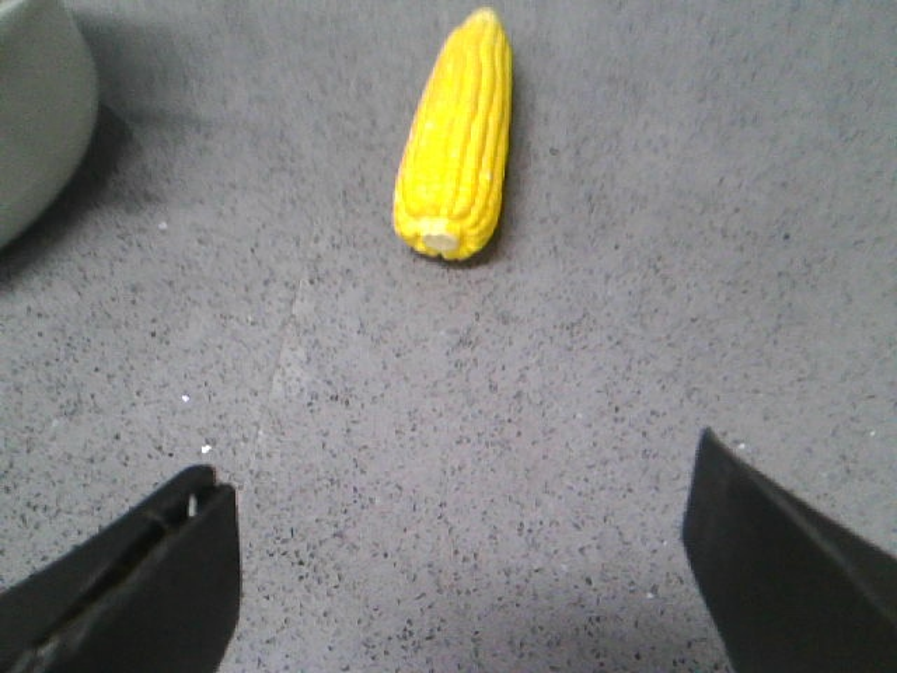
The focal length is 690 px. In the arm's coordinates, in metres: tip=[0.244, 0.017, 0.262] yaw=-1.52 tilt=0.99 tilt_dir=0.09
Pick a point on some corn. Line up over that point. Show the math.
Corn: pixel (450, 178)
Spot straight below the gripper: below the image
Error right in the image ≈ -0.007 m
Error up in the image ≈ 0.196 m
Image right, in the arm's axes = (cos(yaw), sin(yaw)) = (cos(-1.52), sin(-1.52)) = (0.051, -0.999)
Image up, in the arm's axes = (-sin(yaw), cos(yaw)) = (0.999, 0.051)
Move = error right × image right + error up × image up = -0.007 × (0.051, -0.999) + 0.196 × (0.999, 0.051) = (0.195, 0.017) m
Target = tip + move = (0.244, 0.017) + (0.195, 0.017) = (0.439, 0.034) m
Distance to move = √(0.195² + 0.017²) = 0.196 m
Already lined up (within 0.02 m)? 0.196 ≥ 0.02, so no
